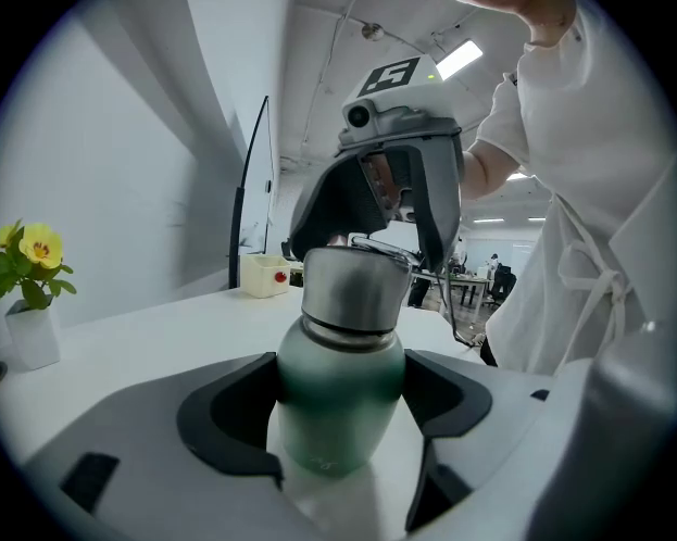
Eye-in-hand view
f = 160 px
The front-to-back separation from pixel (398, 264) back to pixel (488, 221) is 152.0 inches.
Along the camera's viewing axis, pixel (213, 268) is 44.1 inches out.
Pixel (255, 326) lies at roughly 10.3 inches from the camera.
